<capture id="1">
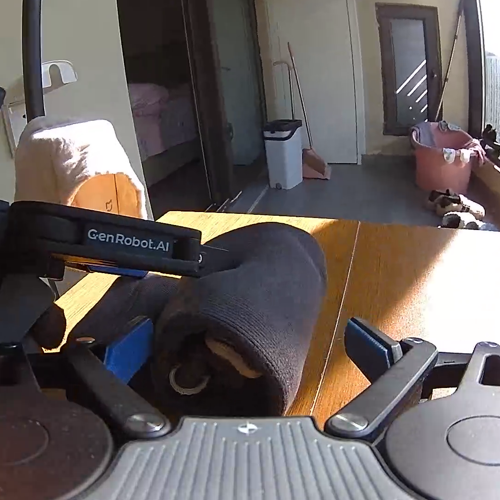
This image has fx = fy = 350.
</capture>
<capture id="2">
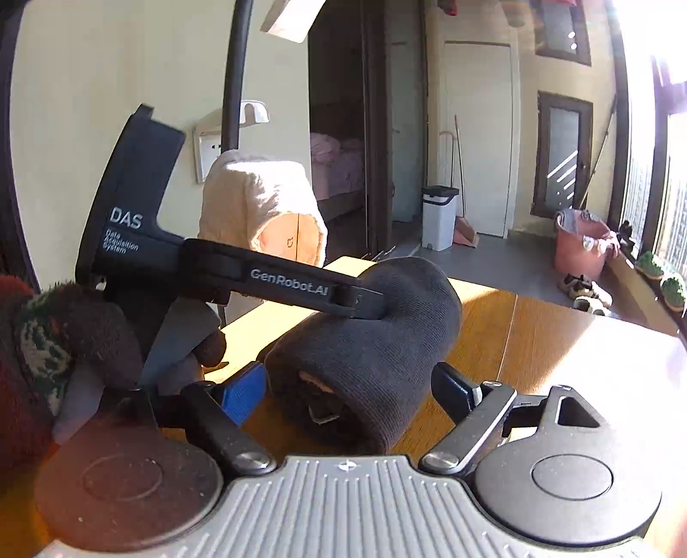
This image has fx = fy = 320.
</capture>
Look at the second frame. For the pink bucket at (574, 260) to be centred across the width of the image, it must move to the left.
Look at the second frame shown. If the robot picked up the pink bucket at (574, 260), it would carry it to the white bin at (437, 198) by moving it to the left in the frame.
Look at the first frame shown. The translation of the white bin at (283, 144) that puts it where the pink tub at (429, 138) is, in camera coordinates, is 38 in to the right, 5 in up and 2 in forward.
